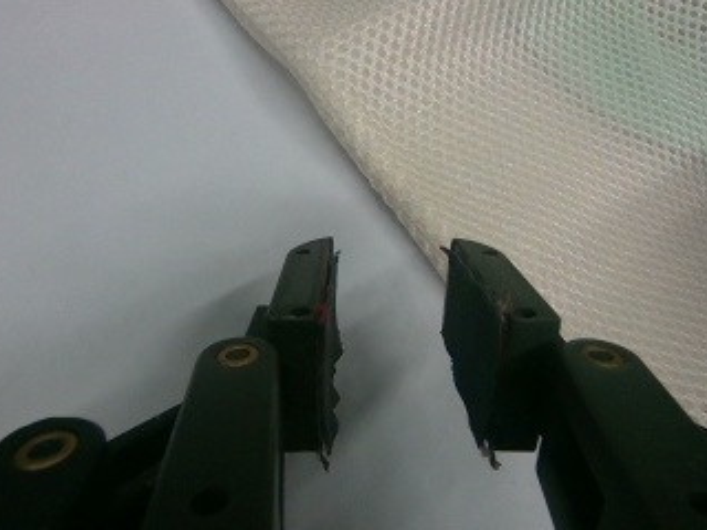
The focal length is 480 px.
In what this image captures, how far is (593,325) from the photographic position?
13.4 cm

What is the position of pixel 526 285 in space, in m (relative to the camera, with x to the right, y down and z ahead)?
(0.029, 0.004, 0.082)

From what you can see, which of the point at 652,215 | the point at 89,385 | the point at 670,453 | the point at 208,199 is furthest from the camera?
the point at 652,215

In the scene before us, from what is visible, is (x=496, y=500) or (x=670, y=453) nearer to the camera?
(x=670, y=453)

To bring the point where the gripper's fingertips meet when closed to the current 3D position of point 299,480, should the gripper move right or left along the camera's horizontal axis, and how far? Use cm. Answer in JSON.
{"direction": "left", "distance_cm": 2.1}

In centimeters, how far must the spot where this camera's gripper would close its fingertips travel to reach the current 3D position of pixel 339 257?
2.4

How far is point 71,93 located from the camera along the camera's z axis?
5.56 inches

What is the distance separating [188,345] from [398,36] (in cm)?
11.4

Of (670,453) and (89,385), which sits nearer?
(670,453)

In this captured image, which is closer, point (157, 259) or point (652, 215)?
point (157, 259)

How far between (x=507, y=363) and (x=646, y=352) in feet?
0.269

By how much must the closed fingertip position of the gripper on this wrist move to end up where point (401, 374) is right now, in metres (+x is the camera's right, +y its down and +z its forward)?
(0.003, 0.021, 0.008)

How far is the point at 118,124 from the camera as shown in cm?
13.9

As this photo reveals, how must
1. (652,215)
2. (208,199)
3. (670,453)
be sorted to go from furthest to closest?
1. (652,215)
2. (208,199)
3. (670,453)

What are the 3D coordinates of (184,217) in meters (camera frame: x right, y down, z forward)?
(-0.046, -0.013, 0.130)

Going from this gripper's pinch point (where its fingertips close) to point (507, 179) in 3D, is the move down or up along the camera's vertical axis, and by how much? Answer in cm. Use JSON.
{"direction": "up", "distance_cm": 3.3}

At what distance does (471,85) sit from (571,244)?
0.200ft

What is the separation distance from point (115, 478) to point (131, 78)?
0.126 m

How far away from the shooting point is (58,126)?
0.446 feet

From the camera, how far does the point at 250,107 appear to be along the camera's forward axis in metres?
0.149

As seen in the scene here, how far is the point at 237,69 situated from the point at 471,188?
85 millimetres

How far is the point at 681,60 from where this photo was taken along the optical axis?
175 mm

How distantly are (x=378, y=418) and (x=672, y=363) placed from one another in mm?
84

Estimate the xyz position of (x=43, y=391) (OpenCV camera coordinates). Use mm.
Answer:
(-71, 29, 107)

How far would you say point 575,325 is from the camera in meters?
0.132

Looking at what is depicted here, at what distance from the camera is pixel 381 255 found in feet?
0.441

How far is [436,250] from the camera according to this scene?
133 mm
